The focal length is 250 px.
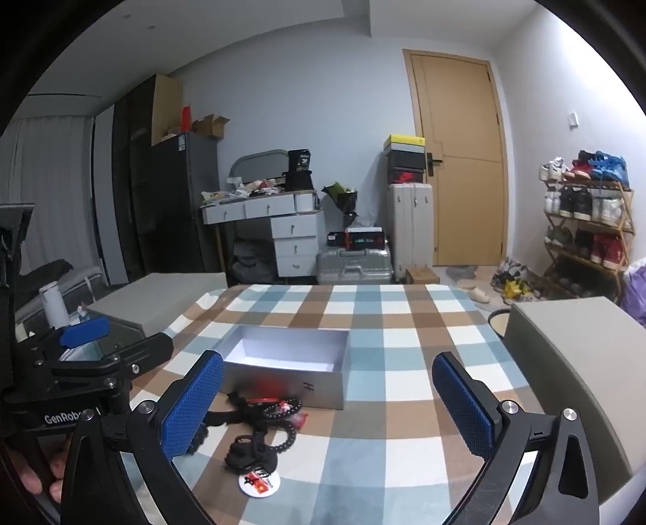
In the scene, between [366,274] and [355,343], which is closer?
[355,343]

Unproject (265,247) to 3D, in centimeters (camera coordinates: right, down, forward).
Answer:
(-55.0, -28.1, 207.2)

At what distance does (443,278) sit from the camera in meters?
1.865

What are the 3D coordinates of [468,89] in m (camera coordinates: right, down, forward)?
(1.285, -1.773, 1.528)

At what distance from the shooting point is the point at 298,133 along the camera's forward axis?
75.44 inches

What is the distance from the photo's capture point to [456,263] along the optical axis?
2.135 m

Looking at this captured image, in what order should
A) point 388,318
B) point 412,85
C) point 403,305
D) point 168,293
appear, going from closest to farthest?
1. point 388,318
2. point 403,305
3. point 168,293
4. point 412,85

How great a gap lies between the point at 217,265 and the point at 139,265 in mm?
1047

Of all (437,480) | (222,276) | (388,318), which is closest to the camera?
(437,480)

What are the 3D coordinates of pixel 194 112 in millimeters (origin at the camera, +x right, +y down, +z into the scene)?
(-1445, -1794, 1912)

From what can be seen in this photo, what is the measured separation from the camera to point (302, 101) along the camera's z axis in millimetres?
1804

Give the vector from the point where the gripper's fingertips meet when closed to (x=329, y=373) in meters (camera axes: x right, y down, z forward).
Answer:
(-0.001, 0.069, 0.139)

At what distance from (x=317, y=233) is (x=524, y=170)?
6.342 feet

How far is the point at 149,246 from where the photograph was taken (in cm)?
199.3

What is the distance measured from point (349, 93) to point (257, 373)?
2.296 m

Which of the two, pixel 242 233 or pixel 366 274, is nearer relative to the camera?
pixel 366 274

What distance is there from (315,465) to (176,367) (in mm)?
304

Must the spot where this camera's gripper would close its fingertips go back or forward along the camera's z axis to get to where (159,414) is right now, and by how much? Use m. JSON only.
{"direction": "back", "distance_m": 0.071}

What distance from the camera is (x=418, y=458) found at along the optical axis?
20.0cm

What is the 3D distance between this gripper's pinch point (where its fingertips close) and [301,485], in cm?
17.6

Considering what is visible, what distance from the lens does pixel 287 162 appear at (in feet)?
6.430

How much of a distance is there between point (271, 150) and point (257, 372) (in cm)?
217.5

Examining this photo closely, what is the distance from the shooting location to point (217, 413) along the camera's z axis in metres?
0.261

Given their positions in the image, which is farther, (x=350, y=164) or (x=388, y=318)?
(x=350, y=164)

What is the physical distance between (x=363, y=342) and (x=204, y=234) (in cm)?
195.3

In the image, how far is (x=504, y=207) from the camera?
6.095ft

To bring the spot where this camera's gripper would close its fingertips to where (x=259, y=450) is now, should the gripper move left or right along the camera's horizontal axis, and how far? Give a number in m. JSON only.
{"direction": "left", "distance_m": 0.071}
